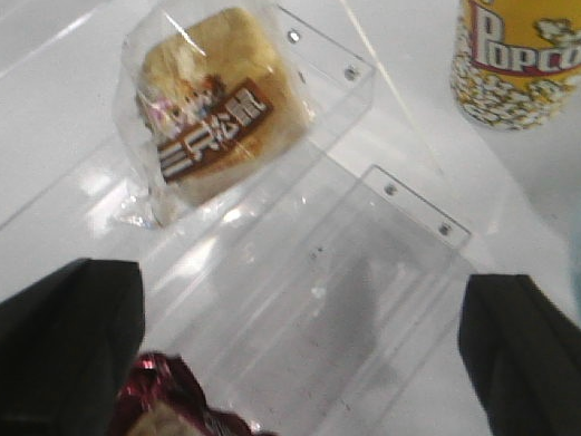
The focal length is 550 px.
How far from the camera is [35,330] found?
3.40 inches

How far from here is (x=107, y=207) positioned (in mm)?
413

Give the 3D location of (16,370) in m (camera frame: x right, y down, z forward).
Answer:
(-0.037, 0.021, 0.078)

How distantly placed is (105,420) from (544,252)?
336mm

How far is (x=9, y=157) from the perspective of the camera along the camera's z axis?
0.442 meters

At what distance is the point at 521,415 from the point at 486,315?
1.9 centimetres

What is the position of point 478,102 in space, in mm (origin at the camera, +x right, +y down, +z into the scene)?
(139, -85, 394)

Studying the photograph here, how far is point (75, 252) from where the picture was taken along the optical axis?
399 mm

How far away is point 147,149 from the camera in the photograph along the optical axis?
0.795ft

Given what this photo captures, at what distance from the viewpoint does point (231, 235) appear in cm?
39.2

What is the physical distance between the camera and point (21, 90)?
0.473m

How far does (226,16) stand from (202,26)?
12 millimetres

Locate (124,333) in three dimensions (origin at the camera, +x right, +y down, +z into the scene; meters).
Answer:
(-0.029, 0.020, 0.100)

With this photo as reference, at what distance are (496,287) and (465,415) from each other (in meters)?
0.253

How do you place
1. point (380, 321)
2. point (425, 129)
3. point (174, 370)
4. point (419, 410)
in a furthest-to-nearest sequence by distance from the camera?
point (425, 129)
point (380, 321)
point (419, 410)
point (174, 370)

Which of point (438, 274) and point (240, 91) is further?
point (438, 274)

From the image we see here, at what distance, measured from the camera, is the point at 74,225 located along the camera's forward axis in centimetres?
40.8

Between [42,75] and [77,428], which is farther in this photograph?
[42,75]

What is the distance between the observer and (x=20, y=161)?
0.440m

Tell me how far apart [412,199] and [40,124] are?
12.04 inches

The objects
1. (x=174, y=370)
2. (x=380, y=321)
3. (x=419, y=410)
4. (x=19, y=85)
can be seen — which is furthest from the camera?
(x=19, y=85)

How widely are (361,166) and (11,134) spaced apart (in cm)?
28.5
